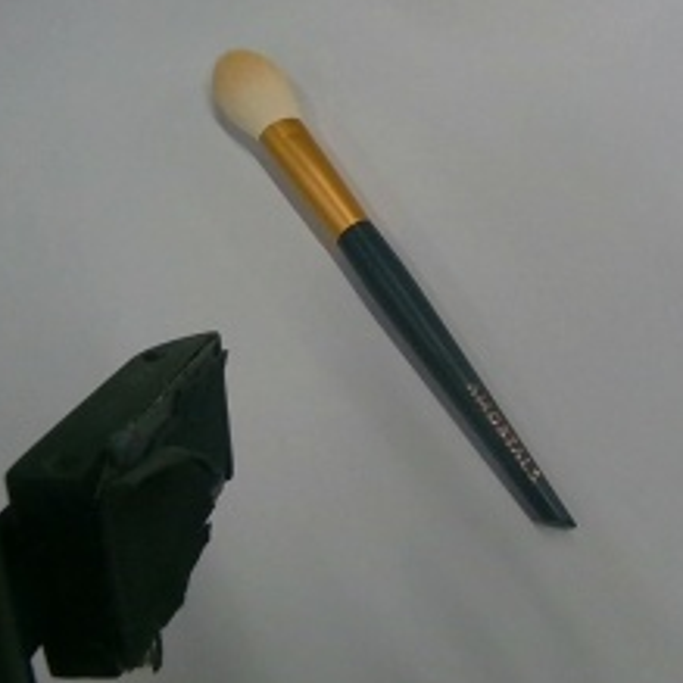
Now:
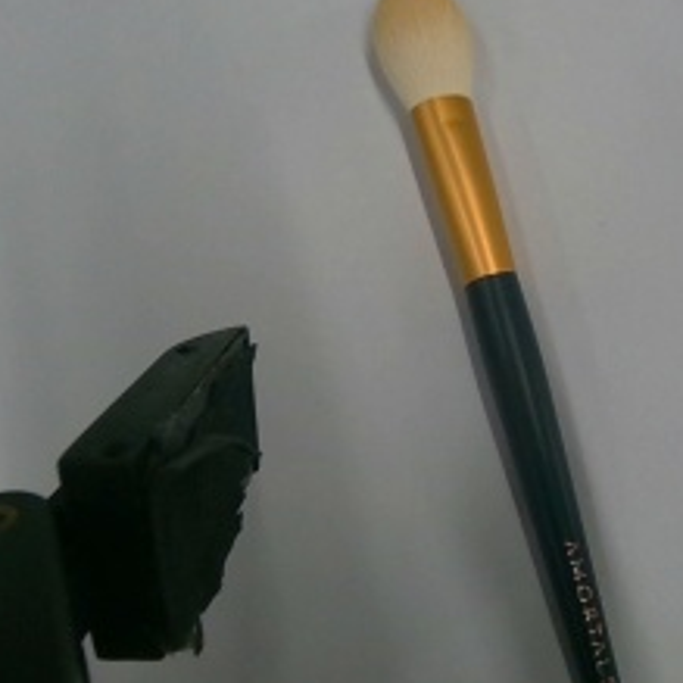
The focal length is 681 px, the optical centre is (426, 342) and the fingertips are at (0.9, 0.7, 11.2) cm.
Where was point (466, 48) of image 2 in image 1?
[287, 89]
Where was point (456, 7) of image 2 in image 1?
[273, 66]
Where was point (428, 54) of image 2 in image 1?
[261, 95]
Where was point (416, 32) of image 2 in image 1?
[247, 82]
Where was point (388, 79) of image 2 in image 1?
[235, 123]
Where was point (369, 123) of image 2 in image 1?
[231, 160]
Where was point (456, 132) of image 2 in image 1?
[298, 142]
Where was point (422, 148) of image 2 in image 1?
[277, 162]
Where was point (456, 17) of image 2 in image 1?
[275, 71]
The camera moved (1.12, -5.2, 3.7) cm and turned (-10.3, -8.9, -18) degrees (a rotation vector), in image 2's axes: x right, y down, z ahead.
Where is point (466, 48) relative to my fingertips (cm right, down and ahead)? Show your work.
Same point in image 1: (287, 89)
Lens distortion: small
Corrected for the turn = (287, 89) rotated by (10.3, 8.9, 18) degrees = (497, -74)
Disparity in y = -74 - 48 = -122 px
Pixels from centre = -74 - 342 = -416 px
Depth = (focal length * move down - pixels from centre * move ahead) / disparity = (681 * (-5.2) - (-416) * 3.7) / (-122) = (-3541.2 - (-1539.2)) / (-122) = -2002 / (-122) = 16.4 cm
Right of the camera = (x - centre x) * depth / focal length = (466 - 426) * 16.4 / 681 = 1.0 cm
Down from the camera = (y - centre y) * depth / focal length = (48 - 342) * 16.4 / 681 = -7.1 cm
Offset = (right, down, depth) - fingertips = (1.0, -7.1, 16.4) - (0.9, 0.7, 11.2) = (0.1, -7.8, 5.2) cm
If I closed now, would that point be between the fingertips? no
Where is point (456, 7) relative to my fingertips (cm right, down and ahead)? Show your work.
Same point in image 1: (273, 66)
Lens distortion: small
Corrected for the turn = (273, 66) rotated by (10.3, 8.9, 18) degrees = (490, -104)
Disparity in y = -104 - 7 = -111 px
Pixels from centre = -104 - 342 = -446 px
Depth = (focal length * move down - pixels from centre * move ahead) / disparity = (681 * (-5.2) - (-446) * 3.7) / (-111) = (-3541.2 - (-1650.2)) / (-111) = -1891 / (-111) = 17.0 cm
Right of the camera = (x - centre x) * depth / focal length = (456 - 426) * 17.0 / 681 = 0.7 cm
Down from the camera = (y - centre y) * depth / focal length = (7 - 342) * 17.0 / 681 = -8.4 cm
Offset = (right, down, depth) - fingertips = (0.7, -8.4, 17.0) - (0.9, 0.7, 11.2) = (-0.2, -9.1, 5.8) cm
If I closed now, would that point be between the fingertips? no
